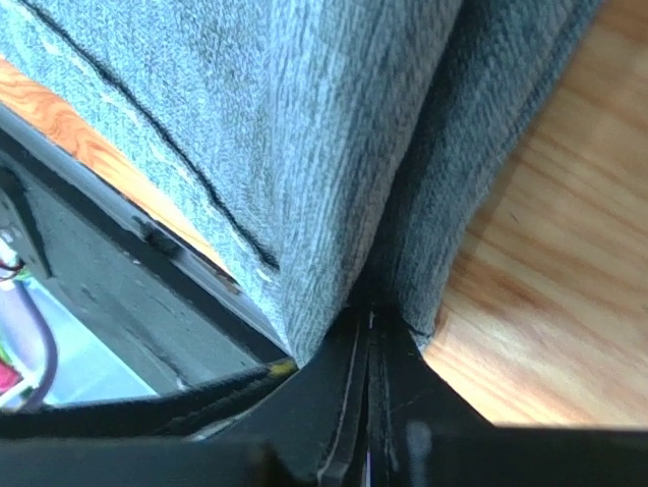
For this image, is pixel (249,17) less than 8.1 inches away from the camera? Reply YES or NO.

YES

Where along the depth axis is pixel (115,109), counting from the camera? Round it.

The photo places pixel (115,109) at a depth of 7 inches.

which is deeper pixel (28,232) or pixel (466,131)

Between pixel (28,232) and pixel (466,131), the greater distance from the camera belongs to pixel (28,232).

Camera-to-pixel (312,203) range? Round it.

Pixel (312,203) appears at a camera distance of 5 inches.

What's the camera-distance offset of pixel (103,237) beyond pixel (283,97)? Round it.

The distance from the camera to pixel (103,237) exceeds that to pixel (283,97) by 7 inches.

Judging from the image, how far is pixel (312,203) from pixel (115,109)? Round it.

As the crow flies, pixel (312,203) to pixel (115,109) is 3 inches.

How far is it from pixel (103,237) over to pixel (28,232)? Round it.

Pixel (103,237) and pixel (28,232) sit about 3 inches from each other.

